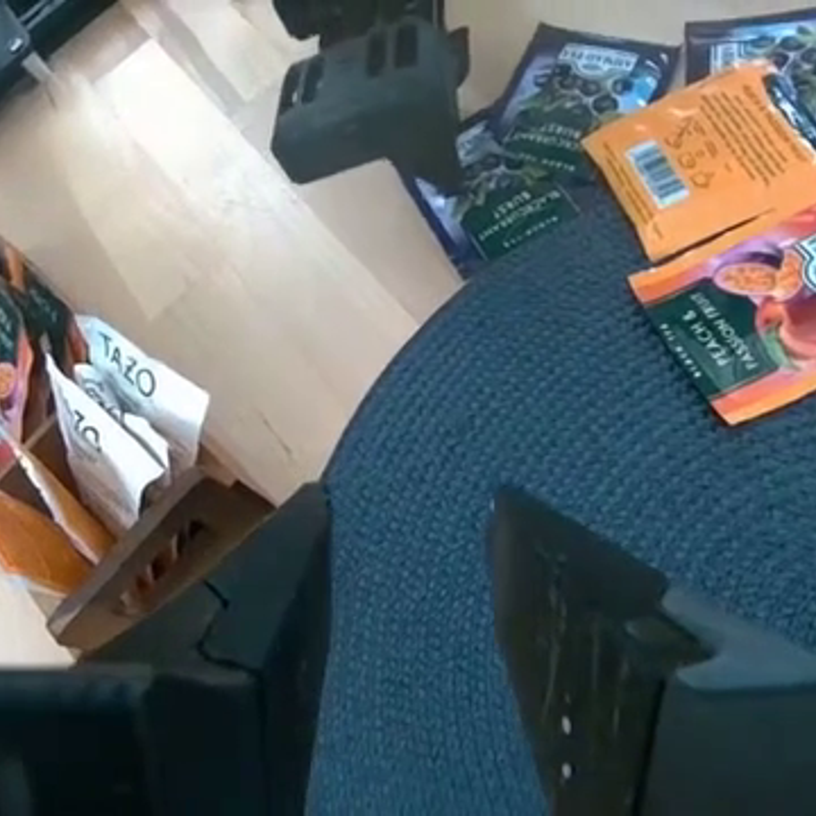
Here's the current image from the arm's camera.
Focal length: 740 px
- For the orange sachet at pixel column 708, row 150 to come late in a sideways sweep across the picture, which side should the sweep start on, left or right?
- left
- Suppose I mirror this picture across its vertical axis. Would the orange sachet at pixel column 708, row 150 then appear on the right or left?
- left
